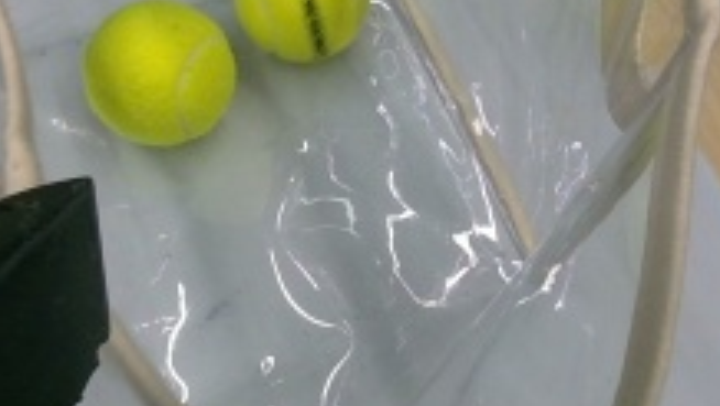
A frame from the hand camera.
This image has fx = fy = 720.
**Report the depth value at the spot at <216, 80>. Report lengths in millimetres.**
317 millimetres.

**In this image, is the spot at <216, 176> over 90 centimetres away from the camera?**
No.

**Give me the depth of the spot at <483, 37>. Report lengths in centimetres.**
39.4 centimetres.

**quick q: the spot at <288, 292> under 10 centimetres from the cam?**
No.

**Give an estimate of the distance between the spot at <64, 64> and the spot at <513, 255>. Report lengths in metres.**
0.245 metres.

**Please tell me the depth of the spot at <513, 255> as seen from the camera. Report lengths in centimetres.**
34.8 centimetres.

